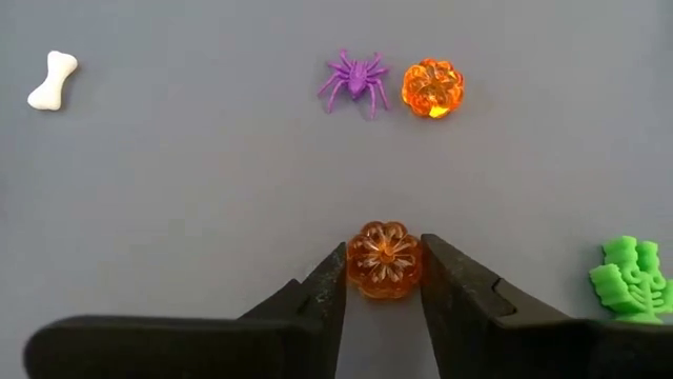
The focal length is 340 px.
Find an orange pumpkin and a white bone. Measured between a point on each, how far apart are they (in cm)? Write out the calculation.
Orange pumpkin: at (386, 259), depth ≈ 10.1 cm
White bone: at (52, 80), depth ≈ 12.7 cm
Offset in the image plane ≈ 13.7 cm
Depth offset = 12.7 − 10.1 = 2.6 cm
Distance = √(offset in the image plane² + depth offset²) = √(13.7² + 2.6²) = 13.9 cm
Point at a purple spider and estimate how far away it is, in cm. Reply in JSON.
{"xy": [357, 78], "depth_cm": 13.2}
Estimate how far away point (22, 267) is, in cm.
10.6
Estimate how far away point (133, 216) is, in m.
0.113
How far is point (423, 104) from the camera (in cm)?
12.7
